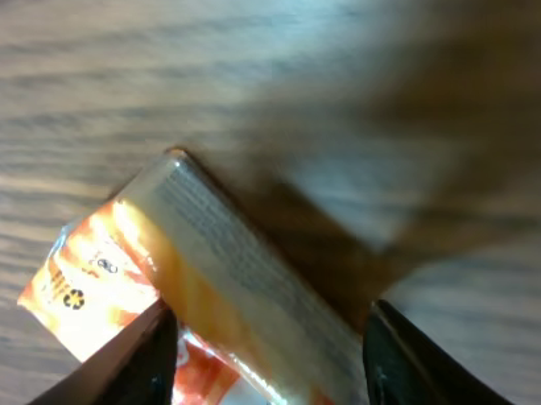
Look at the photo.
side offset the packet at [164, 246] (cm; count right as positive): -2
